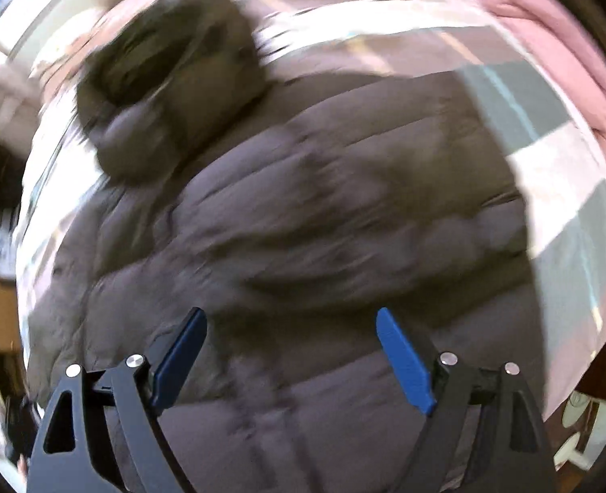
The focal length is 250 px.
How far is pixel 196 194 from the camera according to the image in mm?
195

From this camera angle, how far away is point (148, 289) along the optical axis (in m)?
0.229

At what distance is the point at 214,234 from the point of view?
187mm

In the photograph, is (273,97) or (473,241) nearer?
(473,241)

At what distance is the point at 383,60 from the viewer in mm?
254

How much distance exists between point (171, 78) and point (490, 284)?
37.0cm

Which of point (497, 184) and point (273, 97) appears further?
point (273, 97)

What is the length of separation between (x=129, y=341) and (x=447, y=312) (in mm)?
328

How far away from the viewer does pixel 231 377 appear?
19.9cm

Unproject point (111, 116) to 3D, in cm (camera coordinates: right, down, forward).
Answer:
(-24.5, -16.8, 21.3)

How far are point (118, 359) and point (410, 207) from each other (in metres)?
0.348

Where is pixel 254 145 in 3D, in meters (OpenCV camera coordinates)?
(-0.040, -0.085, 0.194)

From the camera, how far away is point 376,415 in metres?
0.165

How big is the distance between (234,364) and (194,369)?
0.046 m

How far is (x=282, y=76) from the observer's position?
10.26 inches

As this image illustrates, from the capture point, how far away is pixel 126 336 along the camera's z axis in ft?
0.716

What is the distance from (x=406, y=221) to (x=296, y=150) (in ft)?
0.333

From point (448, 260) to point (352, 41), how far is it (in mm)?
329

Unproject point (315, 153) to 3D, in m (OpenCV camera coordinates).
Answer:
(0.010, -0.070, 0.180)

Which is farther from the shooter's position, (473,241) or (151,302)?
(151,302)

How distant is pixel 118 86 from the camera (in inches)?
9.53
